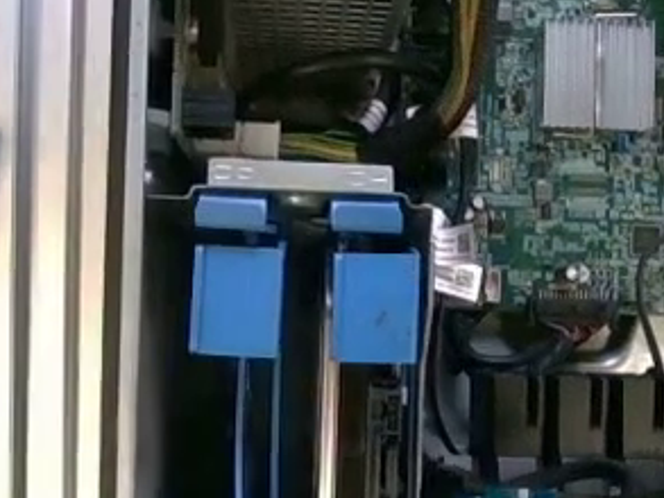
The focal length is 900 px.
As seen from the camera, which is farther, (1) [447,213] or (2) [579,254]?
(2) [579,254]

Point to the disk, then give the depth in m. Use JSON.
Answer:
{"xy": [372, 447], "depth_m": 0.219}

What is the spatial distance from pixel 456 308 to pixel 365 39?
121mm

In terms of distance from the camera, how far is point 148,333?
0.668 ft

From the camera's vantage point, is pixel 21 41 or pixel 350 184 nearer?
pixel 350 184

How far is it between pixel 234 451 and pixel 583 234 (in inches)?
7.11

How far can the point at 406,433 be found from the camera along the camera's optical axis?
22.0cm

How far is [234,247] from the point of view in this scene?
214 millimetres

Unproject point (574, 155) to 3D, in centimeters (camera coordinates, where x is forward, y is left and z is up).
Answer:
(36.1, -9.7, 3.7)

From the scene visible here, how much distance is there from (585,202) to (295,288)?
167 mm

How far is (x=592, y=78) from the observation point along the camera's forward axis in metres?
0.356

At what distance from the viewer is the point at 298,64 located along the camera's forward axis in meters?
0.275

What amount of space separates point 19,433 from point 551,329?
223mm

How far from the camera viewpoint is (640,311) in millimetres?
336

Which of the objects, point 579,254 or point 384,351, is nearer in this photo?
point 384,351

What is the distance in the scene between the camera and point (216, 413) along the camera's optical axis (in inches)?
9.74

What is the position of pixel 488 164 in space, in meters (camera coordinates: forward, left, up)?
(0.360, -0.062, 0.033)

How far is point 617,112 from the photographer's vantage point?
0.354 meters
